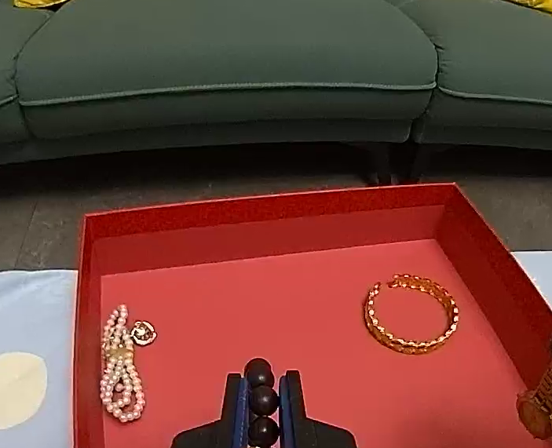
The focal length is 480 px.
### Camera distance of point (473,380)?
25.2 cm or so.

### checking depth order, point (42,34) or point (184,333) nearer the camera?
Point (184,333) is nearer.

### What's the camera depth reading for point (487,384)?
It's 25.0 cm away.

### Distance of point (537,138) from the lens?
That's 90.5 cm.

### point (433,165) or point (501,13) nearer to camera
Point (501,13) is closer to the camera.

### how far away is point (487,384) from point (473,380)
About 0.9 cm, straight-line.

